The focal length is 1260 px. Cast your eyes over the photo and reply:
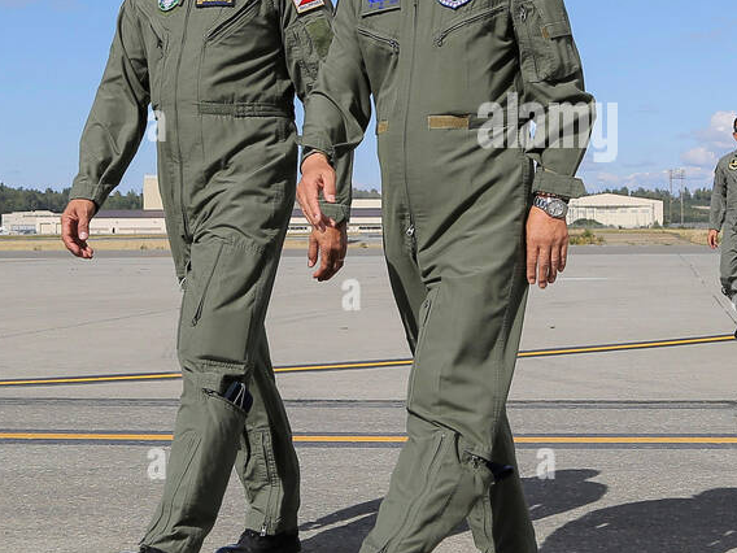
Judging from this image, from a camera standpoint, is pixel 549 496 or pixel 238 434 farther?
pixel 549 496

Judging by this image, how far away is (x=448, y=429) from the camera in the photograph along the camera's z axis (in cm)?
334

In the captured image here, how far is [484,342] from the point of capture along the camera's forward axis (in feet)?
11.0

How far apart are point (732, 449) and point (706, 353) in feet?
14.1

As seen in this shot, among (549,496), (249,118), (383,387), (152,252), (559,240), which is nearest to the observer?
(559,240)

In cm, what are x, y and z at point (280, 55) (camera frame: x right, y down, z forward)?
(-28, -71, 406)

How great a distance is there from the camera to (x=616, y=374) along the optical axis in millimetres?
9079

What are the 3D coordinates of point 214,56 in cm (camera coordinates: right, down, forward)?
(-48, -69, 401)

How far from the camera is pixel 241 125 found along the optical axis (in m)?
3.99

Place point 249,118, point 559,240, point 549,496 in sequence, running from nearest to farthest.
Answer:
point 559,240 < point 249,118 < point 549,496

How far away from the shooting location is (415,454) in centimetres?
335

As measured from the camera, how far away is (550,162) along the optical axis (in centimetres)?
335

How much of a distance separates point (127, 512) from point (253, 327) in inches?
57.4

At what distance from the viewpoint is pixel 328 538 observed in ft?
15.1

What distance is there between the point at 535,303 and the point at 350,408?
821 cm

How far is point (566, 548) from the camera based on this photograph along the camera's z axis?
434 cm

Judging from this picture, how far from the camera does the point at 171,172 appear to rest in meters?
4.06

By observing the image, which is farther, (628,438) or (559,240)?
(628,438)

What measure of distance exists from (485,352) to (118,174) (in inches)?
66.7

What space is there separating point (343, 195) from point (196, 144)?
2.14ft

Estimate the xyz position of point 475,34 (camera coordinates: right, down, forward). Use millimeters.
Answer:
(289, -659, 3388)

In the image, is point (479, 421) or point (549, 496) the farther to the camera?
point (549, 496)

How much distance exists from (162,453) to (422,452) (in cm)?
307
